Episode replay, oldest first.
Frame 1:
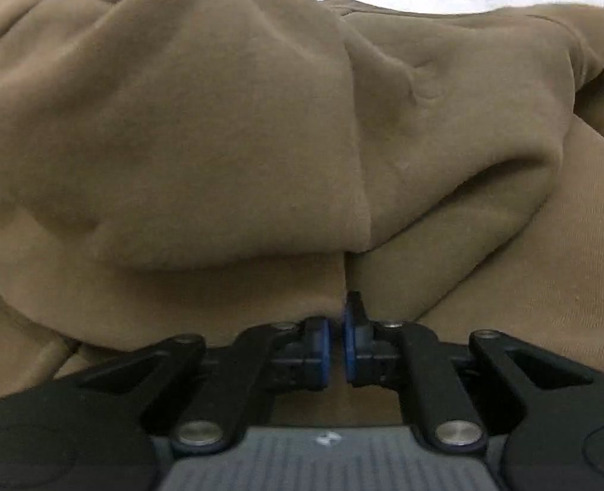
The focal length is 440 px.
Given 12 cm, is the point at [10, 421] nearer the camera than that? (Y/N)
Y.
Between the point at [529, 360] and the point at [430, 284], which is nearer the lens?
The point at [529, 360].
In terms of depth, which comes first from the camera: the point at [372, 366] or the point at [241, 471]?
The point at [241, 471].
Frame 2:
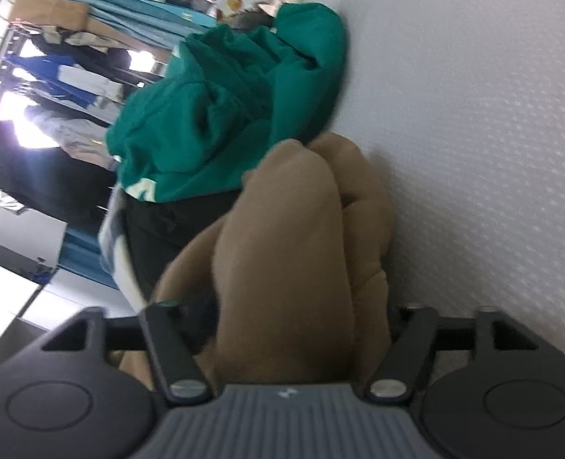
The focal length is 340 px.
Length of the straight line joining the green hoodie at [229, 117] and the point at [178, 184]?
10.8 cm.
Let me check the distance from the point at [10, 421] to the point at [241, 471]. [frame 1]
3.8 cm.
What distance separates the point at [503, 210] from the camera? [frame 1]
13.1 cm.
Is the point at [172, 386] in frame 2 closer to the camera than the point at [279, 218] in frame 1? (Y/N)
Y.
